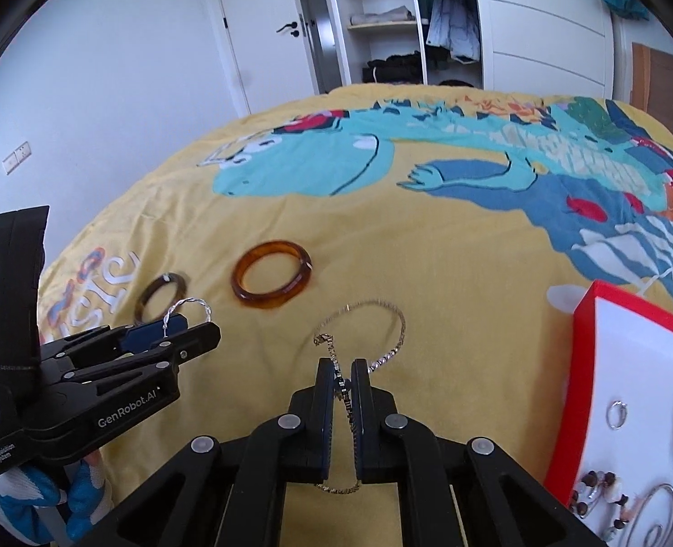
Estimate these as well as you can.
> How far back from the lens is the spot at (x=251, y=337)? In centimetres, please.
~20.6 cm.
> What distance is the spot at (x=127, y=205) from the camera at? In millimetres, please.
~526 mm.
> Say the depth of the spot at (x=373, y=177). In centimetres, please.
~34.4 cm.
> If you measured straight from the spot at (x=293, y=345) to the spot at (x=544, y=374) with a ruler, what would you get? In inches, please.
~6.9 in.
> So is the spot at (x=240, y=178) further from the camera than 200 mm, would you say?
Yes.
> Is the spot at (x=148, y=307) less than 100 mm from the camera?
No.
